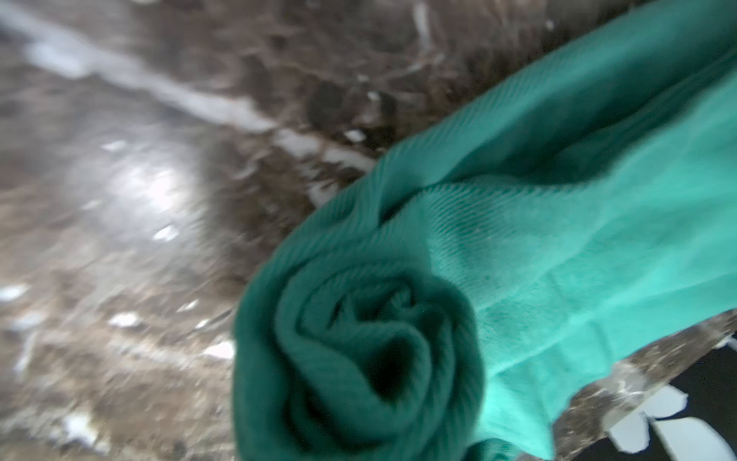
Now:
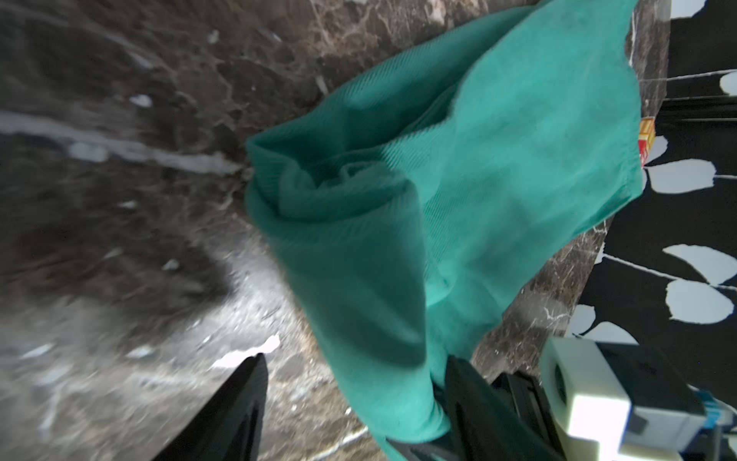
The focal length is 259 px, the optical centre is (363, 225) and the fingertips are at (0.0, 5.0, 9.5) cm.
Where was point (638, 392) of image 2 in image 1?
out of view
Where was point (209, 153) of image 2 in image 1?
[232, 96]
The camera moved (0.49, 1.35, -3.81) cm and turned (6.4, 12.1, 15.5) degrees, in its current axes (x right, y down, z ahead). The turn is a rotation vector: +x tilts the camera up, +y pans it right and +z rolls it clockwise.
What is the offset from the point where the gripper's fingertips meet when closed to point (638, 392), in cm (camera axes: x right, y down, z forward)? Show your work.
Same point in image 1: out of view, so can't triangulate
Estimated depth ≈ 9.9 cm
Right of the camera ≈ 10.6 cm
Down from the camera ≈ 6.0 cm
Offset = (right, down, depth) − fingertips = (10.6, 6.0, 9.9) − (0.0, 5.0, 9.5) = (10.6, 1.0, 0.4) cm
Would the fingertips close on that exact spot? no
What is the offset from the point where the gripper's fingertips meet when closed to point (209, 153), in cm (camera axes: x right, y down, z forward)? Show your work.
Same point in image 1: (232, 96)
Lens distortion: small
With the camera's turn undone = (232, 96) rotated by (-6.4, -12.1, -15.5) degrees = (131, 164)
Disparity in x = 131 − 209 = -78 px
Pixels from centre = 131 − 363 = -232 px
Depth = (focal length × move right − pixels from centre × move ahead) ÷ disparity = (259 × 0.49 − (-232) × (-3.81)) ÷ (-78) = (126.91 − 883.92) ÷ (-78) = -757.01 ÷ (-78) = 9.7 cm
Right of the camera ≈ -5.8 cm
Down from the camera ≈ -2.5 cm
Offset = (right, down, depth) − fingertips = (-5.8, -2.5, 9.7) − (0.0, 5.0, 9.5) = (-5.8, -7.5, 0.2) cm
Would the fingertips close on that exact spot? no
